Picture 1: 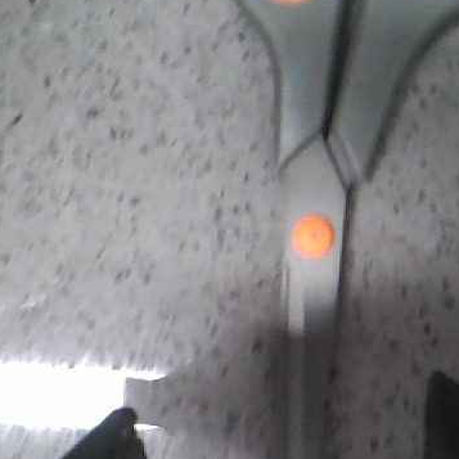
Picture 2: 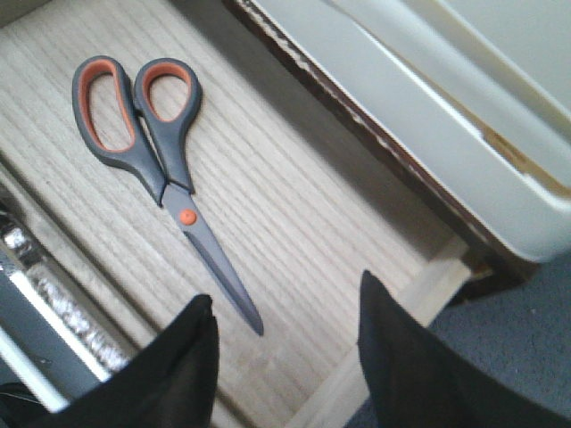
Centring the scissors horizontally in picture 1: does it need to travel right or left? left
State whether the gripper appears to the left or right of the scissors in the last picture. right
